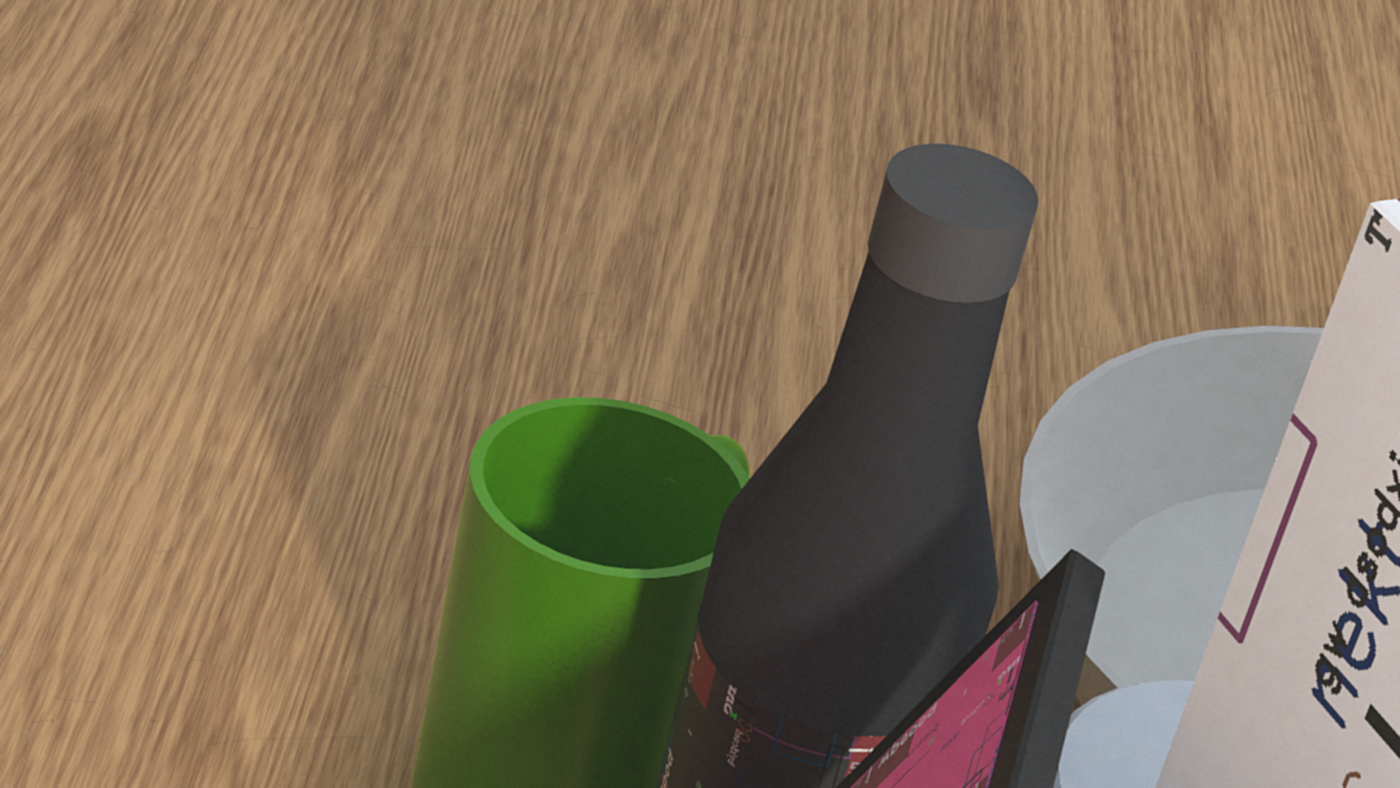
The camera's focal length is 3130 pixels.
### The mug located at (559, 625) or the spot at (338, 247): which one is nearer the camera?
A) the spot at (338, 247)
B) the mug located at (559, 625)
B)

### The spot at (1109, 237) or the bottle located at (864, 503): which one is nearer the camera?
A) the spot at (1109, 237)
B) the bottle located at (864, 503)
B)

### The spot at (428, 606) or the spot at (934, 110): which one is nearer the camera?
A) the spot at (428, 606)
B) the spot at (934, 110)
A)

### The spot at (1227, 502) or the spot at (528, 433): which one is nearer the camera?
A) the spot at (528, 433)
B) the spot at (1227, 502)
A)

